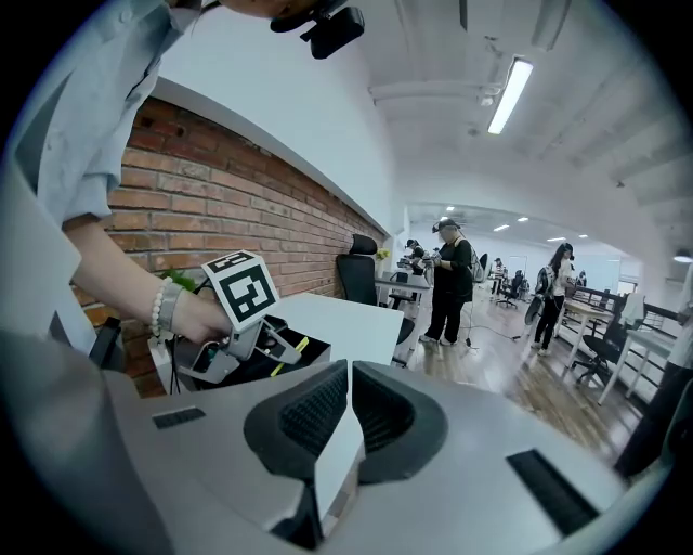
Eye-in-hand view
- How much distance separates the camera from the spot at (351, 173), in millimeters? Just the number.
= 1130
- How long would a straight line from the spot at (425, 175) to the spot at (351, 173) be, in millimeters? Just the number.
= 2536
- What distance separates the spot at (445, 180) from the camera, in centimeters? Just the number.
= 262
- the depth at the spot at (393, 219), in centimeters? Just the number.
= 319
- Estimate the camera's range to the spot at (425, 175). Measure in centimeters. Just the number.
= 276
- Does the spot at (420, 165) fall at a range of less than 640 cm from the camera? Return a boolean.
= true
